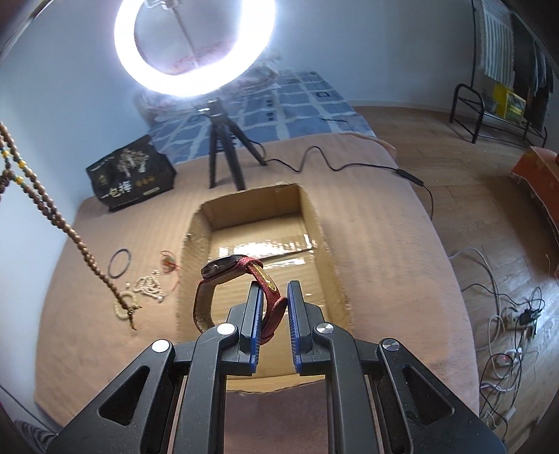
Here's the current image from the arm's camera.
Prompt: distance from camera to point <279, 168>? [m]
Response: 0.447 metres

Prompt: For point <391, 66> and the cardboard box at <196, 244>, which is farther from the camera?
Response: Point <391, 66>

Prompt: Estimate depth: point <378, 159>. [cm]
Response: 42.4 centimetres

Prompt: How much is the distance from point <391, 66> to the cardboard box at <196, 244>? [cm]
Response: 175.8 centimetres

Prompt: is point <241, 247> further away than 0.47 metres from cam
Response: No

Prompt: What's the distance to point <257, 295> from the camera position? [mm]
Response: 107 millimetres

